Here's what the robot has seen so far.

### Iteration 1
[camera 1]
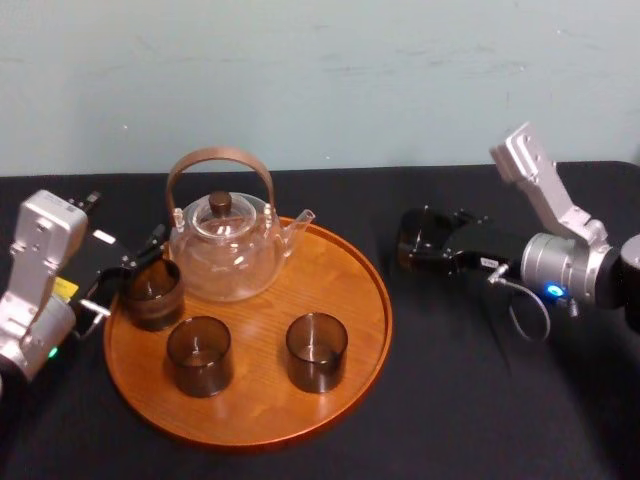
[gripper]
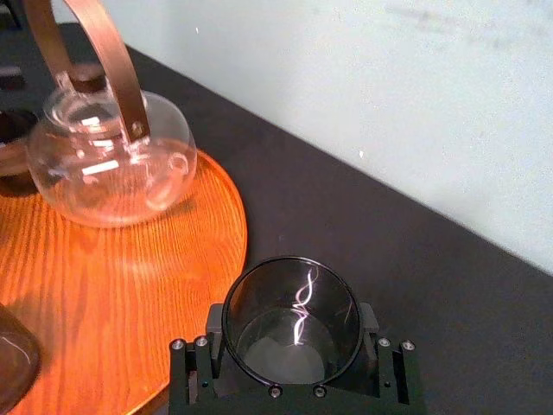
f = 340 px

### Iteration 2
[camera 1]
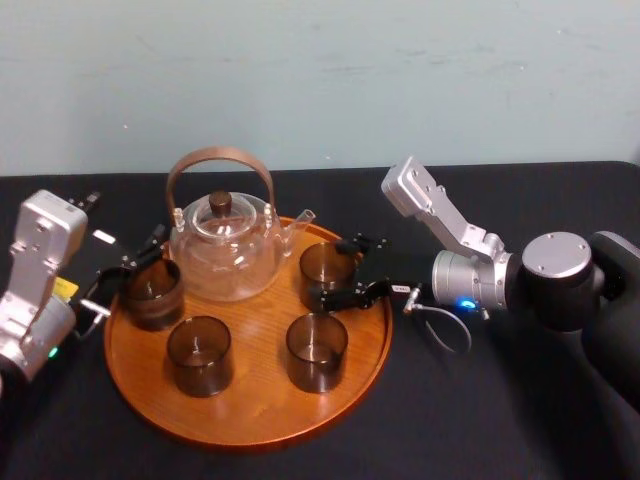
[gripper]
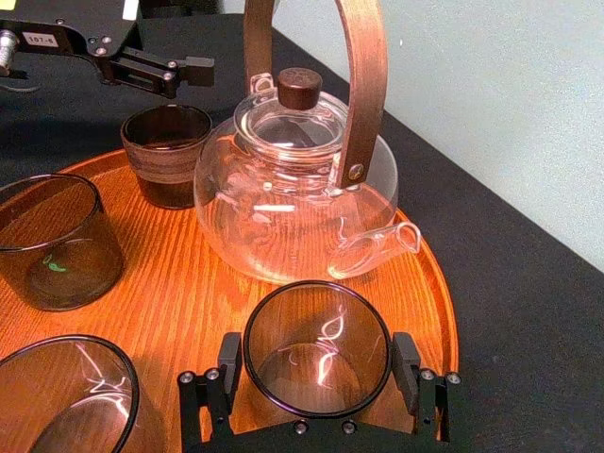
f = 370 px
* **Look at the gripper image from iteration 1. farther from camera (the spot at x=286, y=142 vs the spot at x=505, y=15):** The spot at x=286, y=142.
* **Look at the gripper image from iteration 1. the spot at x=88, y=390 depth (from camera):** 21.5 cm.
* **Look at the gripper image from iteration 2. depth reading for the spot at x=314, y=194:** 21.4 cm.
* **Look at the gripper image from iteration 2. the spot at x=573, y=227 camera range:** 30.6 cm.
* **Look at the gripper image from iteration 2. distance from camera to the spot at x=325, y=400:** 19.0 cm.
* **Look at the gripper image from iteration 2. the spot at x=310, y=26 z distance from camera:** 57.6 cm.
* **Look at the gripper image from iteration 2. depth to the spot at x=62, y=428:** 18.5 cm.
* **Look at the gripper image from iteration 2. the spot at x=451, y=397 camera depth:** 14.4 cm.
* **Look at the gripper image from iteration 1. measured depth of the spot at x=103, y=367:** 22.5 cm.
